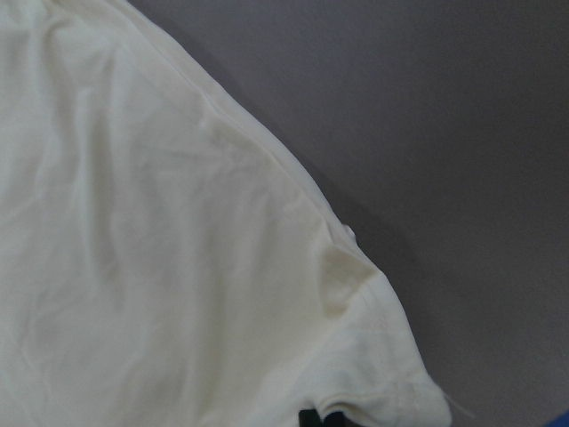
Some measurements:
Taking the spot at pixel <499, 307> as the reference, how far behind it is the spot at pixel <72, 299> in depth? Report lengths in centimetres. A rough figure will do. 4 centimetres
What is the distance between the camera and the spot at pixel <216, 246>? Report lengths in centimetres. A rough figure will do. 26 centimetres
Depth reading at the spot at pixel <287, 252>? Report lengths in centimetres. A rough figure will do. 25 centimetres
